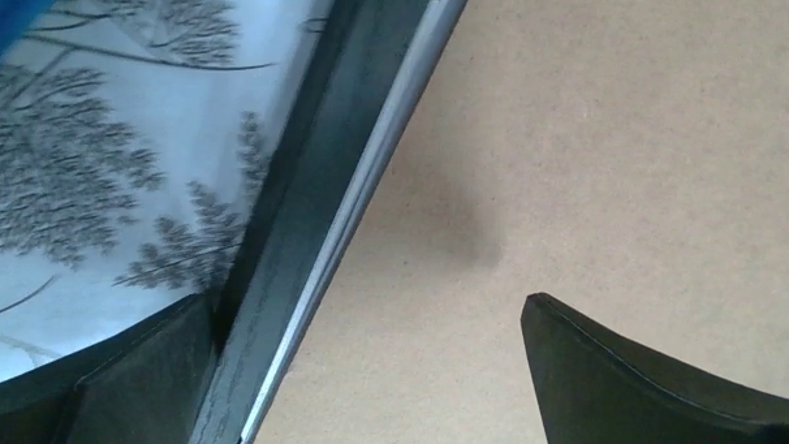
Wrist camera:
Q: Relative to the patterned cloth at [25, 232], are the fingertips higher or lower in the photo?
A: lower
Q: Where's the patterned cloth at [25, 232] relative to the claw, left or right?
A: left
